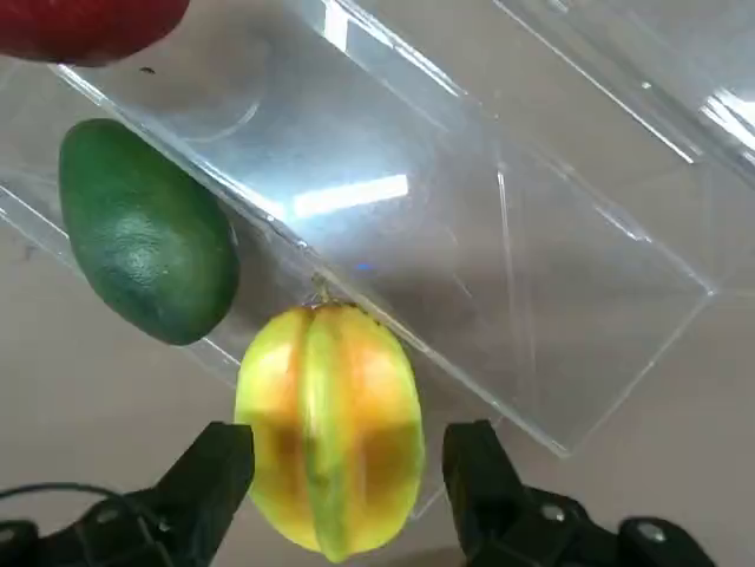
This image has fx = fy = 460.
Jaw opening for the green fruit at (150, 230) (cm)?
approx. 6 centimetres

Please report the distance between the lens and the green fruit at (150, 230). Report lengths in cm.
approx. 16 centimetres

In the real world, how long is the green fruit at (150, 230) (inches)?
approx. 3 inches

